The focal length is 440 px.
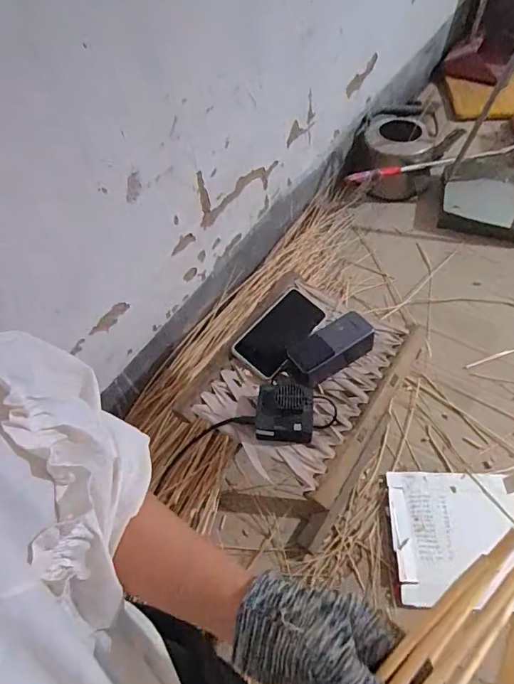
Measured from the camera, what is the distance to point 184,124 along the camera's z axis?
685mm

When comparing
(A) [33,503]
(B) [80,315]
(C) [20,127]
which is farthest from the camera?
(B) [80,315]

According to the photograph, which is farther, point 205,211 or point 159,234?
point 205,211

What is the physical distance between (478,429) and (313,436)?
0.505 m

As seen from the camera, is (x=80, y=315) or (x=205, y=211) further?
(x=205, y=211)

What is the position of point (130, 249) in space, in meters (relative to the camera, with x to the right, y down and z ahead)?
(-0.202, -0.147, 0.707)

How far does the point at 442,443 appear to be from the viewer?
917mm

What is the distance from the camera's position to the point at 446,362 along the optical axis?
41.10 inches

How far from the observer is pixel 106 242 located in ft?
2.149

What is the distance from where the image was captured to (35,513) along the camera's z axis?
25.1 centimetres

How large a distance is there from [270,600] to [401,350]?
1.532ft

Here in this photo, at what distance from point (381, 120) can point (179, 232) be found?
0.938 meters

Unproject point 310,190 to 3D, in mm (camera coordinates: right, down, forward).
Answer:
(151, -426, 1241)

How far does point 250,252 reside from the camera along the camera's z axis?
1073 mm

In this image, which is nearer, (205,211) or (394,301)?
(205,211)

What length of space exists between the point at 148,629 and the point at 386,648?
0.218 metres

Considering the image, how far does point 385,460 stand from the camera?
905 mm

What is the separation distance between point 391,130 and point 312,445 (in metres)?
1.167

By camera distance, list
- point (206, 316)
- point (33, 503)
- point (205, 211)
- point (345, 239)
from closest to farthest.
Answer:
point (33, 503)
point (205, 211)
point (206, 316)
point (345, 239)

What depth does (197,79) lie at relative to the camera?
0.652 metres

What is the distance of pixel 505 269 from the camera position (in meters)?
1.203

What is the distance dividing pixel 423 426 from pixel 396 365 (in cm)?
36.3

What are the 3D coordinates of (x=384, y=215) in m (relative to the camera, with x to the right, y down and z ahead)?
(0.388, -0.386, 1.343)
